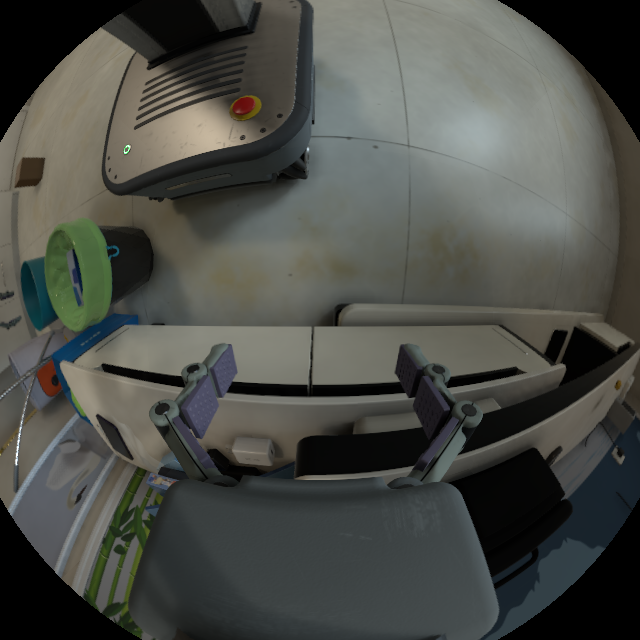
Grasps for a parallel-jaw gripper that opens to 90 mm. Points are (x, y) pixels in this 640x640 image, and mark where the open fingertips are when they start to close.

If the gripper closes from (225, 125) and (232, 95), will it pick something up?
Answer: No

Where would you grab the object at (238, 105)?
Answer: [[236, 129], [251, 88]]

